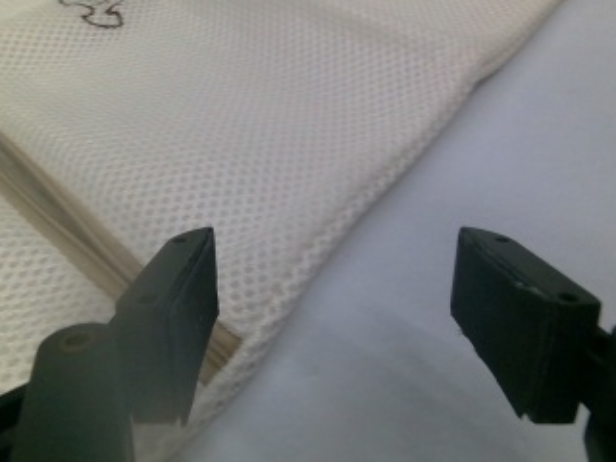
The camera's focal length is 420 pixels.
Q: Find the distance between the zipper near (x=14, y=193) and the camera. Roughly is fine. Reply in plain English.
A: Roughly 17 centimeters.
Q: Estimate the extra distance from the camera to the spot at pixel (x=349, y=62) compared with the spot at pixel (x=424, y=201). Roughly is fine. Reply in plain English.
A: Around 5 centimeters, I think.
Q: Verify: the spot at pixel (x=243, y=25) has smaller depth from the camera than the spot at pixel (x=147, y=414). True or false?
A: false
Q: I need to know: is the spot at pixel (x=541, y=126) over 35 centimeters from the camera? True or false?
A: false
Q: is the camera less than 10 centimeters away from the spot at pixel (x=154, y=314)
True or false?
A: true
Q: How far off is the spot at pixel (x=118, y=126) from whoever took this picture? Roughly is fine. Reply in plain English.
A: 19 centimeters, roughly.
